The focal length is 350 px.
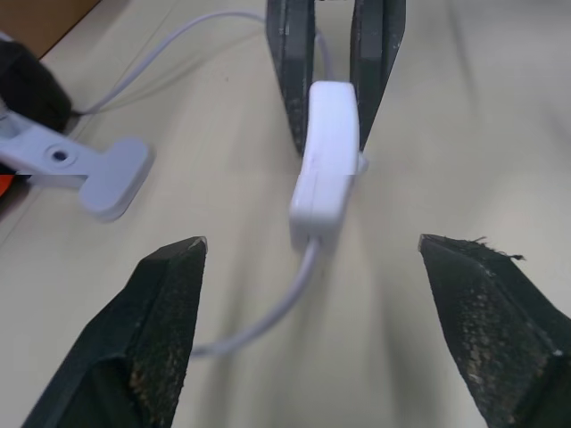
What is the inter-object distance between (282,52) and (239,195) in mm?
107

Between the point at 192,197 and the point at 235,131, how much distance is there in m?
0.057

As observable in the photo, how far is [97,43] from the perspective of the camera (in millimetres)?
352

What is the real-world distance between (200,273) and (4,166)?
205 mm

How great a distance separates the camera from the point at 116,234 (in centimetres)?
21.6

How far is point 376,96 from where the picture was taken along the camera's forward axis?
0.368ft

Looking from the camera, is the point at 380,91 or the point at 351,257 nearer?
the point at 380,91

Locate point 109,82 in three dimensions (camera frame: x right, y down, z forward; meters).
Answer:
(-0.153, -0.116, 0.302)

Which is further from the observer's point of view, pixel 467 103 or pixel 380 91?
pixel 467 103

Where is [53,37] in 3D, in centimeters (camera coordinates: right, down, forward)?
(-23.3, -17.9, 34.9)

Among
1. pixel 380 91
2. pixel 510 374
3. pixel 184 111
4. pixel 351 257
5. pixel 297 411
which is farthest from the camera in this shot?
pixel 184 111

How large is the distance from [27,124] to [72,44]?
0.693 ft

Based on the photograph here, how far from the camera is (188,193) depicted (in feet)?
0.719

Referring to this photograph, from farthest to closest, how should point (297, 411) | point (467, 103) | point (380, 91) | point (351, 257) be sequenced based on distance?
point (467, 103) > point (351, 257) > point (297, 411) > point (380, 91)

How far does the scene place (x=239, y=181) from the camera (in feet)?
0.700

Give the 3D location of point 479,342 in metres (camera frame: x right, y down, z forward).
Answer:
(0.041, 0.027, 0.073)

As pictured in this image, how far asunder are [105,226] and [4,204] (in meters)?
0.100

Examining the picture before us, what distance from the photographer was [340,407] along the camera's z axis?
13.7 centimetres

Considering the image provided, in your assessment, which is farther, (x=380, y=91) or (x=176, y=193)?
(x=176, y=193)

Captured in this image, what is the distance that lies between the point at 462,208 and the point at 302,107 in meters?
0.104

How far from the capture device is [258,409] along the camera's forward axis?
5.64 inches

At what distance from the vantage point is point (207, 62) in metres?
0.290

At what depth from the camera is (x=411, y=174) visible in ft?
0.614
